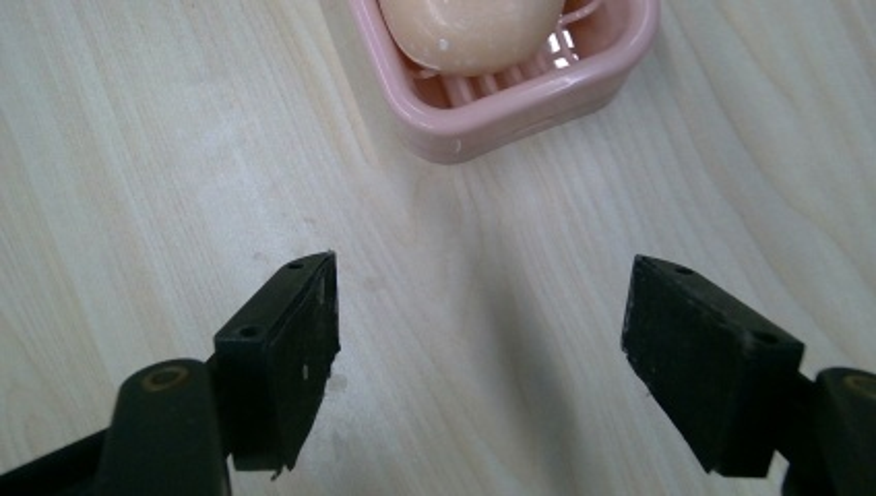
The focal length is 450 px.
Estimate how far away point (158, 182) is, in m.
0.169
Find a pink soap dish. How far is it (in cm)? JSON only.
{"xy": [463, 116], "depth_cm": 12.9}
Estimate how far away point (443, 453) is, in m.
0.162
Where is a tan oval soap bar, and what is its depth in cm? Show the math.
Position in the image: (463, 36)
Opposite edges: (395, 38), (546, 38)
Apparent size = 546 - 395 = 151 px
Real size ≈ 4.3 cm
Depth = focal length * real size / apparent size = 450 * 4.3 / 151 = 12.8 cm
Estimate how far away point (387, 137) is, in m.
0.163
